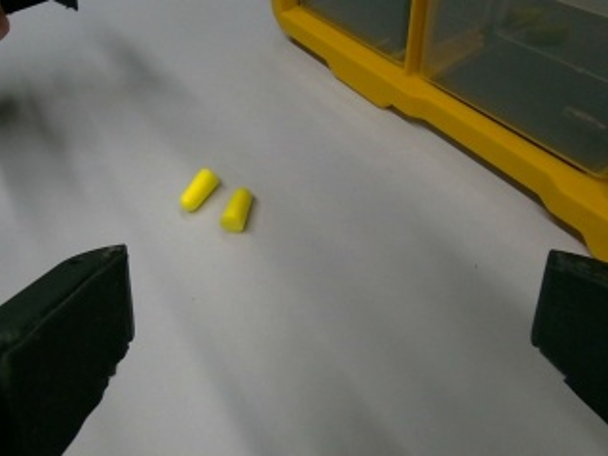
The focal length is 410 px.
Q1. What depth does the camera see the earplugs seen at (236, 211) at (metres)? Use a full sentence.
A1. Relative to the camera, the earplugs seen at (236, 211) sit at a depth of 0.212m.

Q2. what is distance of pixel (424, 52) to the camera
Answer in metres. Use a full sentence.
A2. The distance between the camera and pixel (424, 52) comes out to 0.226m.

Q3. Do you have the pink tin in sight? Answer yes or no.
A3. No

